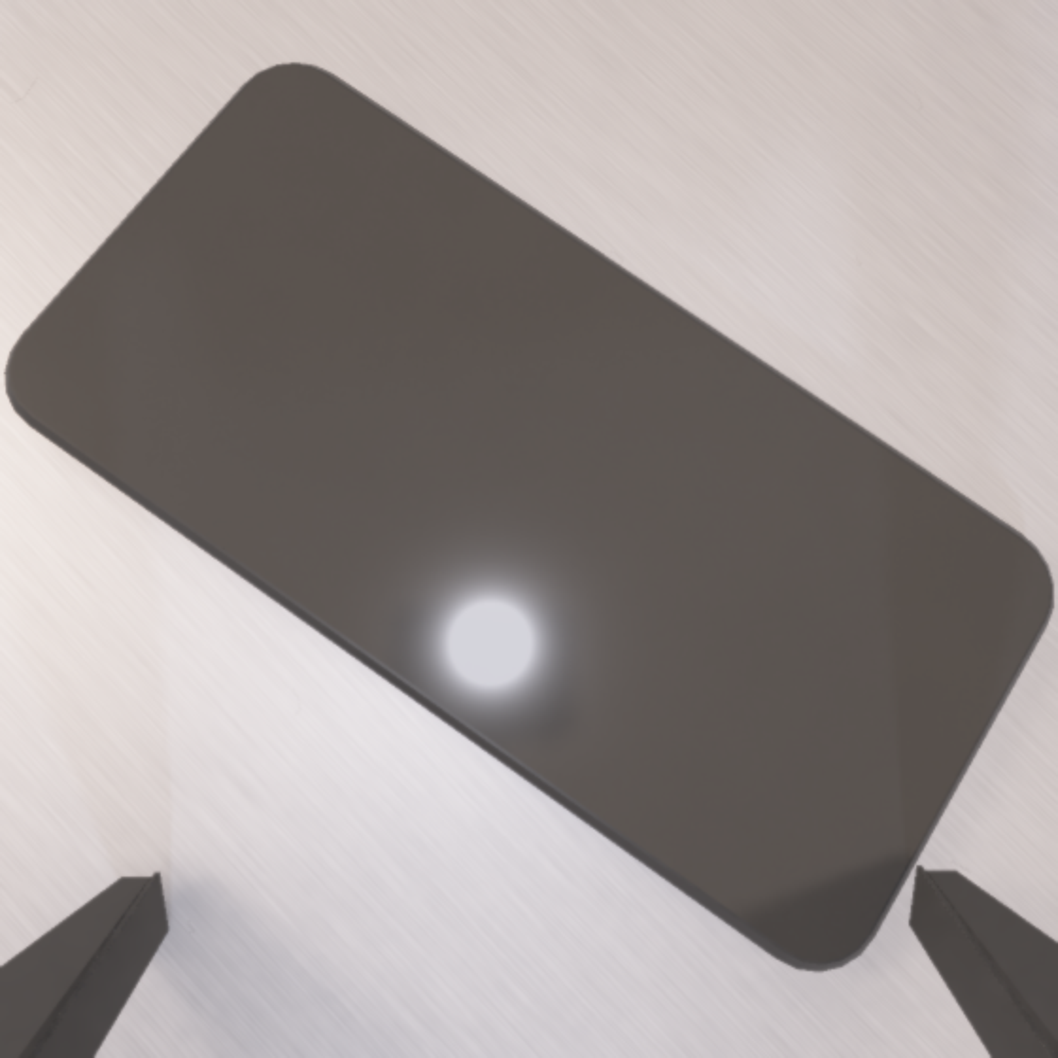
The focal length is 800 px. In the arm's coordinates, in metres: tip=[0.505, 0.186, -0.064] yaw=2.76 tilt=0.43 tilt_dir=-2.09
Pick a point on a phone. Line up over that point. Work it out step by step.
Phone: at (545, 507)
Where the gripper would land: (535, 886)
Gap right in the picture ≈ 0.002 m
Gap up in the picture ≈ 0.058 m
Picture right, in the arm's axes = (cos(yaw), sin(yaw)) = (cos(2.76), sin(2.76)) = (-0.928, 0.372)
Picture up, in the arm's axes = (-sin(yaw), cos(yaw)) = (-0.372, -0.928)
Move = gap right * picture right + gap up * picture up = 0.002 * (-0.928, 0.372) + 0.058 * (-0.372, -0.928) = (-0.023, -0.053) m
Target = tip + move = (0.505, 0.186) + (-0.023, -0.053) = (0.482, 0.133) m
Length of the move = sqrt((-0.023)^2 + (-0.053)^2) = 0.058 m
Lined up to begin with (within 0.02 m)? 0.058 >= 0.02, so no
